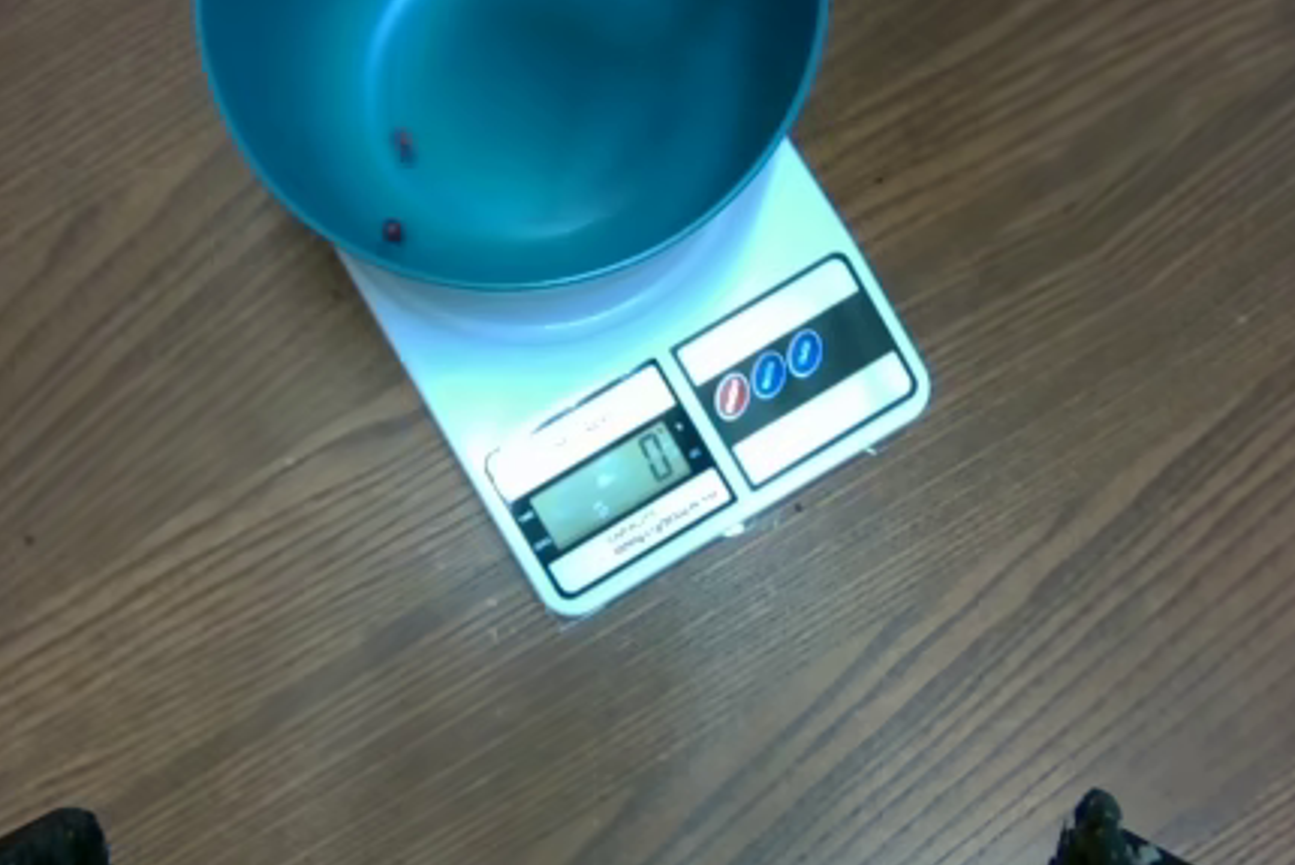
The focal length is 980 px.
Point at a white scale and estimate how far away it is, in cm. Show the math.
Position in the image: (649, 396)
Edges: (454, 447), (843, 222)
Apparent size = √((843 - 454)² + (447 - 222)²) = 449 px
Real size ≈ 15.3 cm
Depth = focal length · real size / apparent size = 980 · 15.3 / 449 = 33.4 cm
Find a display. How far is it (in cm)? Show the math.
Position in the image: (642, 468)
Edges: (546, 525), (675, 447)
Apparent size = √((675 - 546)² + (525 - 447)²) = 151 px
Real size ≈ 5.1 cm
Depth = focal length · real size / apparent size = 980 · 5.1 / 151 = 33.1 cm
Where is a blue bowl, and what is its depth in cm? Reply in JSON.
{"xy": [504, 125], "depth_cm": 32.9}
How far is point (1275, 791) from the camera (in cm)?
33.9
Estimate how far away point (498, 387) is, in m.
0.332
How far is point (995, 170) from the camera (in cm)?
35.6
